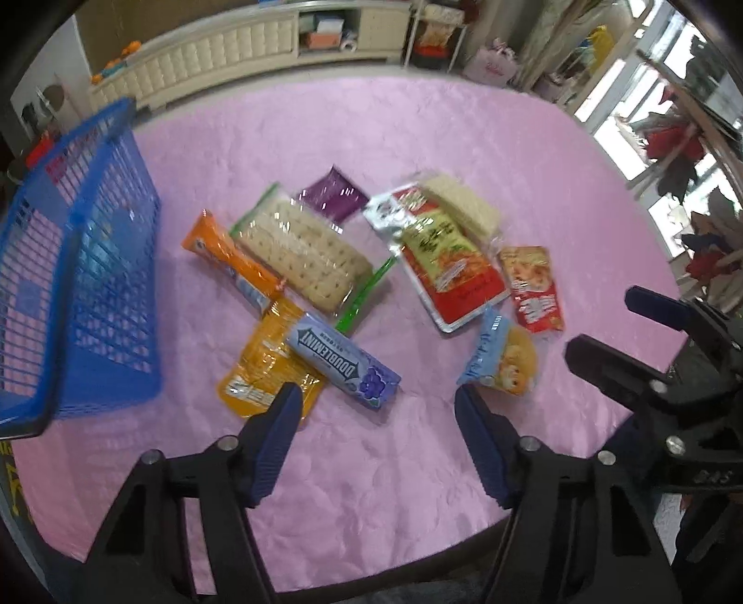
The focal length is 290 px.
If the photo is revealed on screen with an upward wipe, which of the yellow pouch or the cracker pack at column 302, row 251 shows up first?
the yellow pouch
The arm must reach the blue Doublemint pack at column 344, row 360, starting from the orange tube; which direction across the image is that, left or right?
right
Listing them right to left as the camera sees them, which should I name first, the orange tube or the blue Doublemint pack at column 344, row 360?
the blue Doublemint pack
